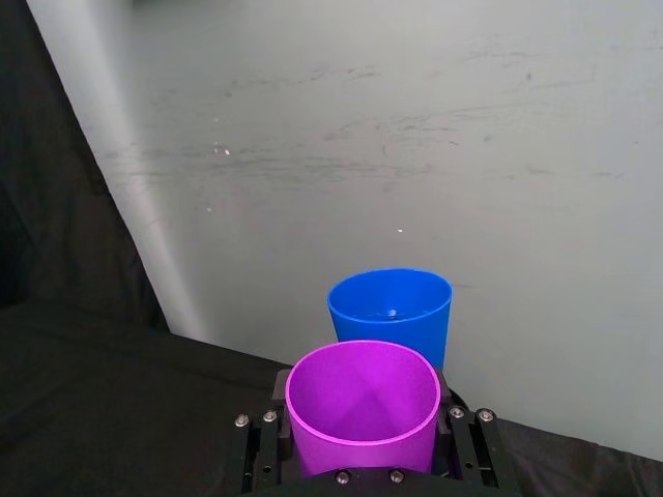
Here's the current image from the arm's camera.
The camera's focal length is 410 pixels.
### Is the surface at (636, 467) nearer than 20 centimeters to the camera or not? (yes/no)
No

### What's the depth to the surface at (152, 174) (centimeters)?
85.3

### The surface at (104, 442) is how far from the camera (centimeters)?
38.0

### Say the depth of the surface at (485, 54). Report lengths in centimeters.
48.2

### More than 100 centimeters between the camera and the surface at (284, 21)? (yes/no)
No

